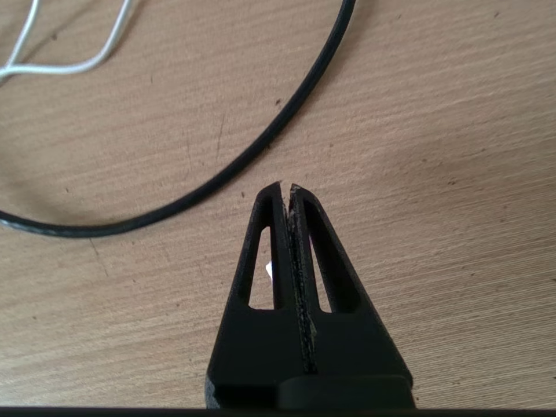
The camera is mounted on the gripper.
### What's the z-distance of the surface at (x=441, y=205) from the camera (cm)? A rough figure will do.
around 14 cm

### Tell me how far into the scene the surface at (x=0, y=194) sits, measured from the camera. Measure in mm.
around 166 mm

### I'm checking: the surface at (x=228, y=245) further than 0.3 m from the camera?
no

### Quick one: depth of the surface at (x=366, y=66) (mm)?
around 146 mm

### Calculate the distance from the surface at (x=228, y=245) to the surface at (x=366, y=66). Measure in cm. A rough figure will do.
around 9 cm

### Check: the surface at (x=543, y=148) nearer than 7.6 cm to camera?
no

